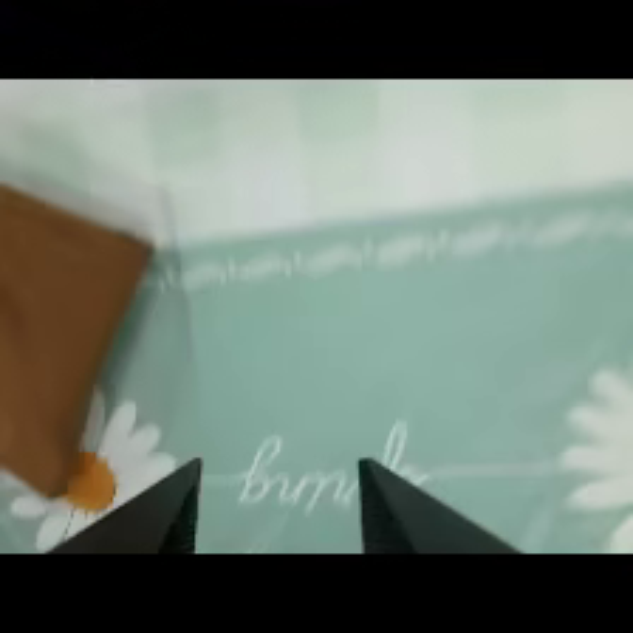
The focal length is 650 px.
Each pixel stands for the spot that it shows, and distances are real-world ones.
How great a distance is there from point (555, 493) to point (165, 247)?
24.1 centimetres

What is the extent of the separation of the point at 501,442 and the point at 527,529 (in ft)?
0.152

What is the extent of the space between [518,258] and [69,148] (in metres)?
0.252

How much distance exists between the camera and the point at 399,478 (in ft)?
0.582

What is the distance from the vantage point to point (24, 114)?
1.229ft

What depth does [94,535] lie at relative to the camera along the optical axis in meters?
0.138

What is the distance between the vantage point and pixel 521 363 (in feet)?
1.035

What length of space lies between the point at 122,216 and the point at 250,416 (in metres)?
0.134

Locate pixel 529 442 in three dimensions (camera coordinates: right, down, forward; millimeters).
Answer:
(126, 45, 319)

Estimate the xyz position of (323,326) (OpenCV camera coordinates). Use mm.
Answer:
(26, -13, 342)

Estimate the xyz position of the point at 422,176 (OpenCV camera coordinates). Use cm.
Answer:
(7.3, -8.7, 32.0)

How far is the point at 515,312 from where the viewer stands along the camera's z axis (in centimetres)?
31.4

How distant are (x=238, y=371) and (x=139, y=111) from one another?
6.03 inches

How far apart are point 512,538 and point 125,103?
1.017ft

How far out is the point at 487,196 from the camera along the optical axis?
313 millimetres

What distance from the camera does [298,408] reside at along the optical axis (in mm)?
352

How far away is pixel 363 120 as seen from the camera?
32.5 centimetres

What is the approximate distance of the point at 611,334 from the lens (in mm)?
303
